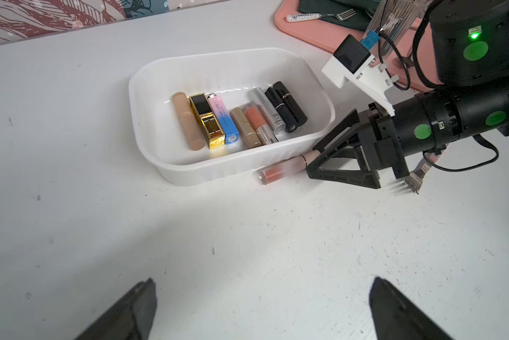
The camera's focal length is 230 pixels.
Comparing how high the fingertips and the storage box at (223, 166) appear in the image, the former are lower.
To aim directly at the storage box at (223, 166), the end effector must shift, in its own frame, down.
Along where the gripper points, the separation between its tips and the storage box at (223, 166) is 176 millimetres.
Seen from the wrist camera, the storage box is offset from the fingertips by 47 millimetres to the left.
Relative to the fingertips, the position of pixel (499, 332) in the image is lower.
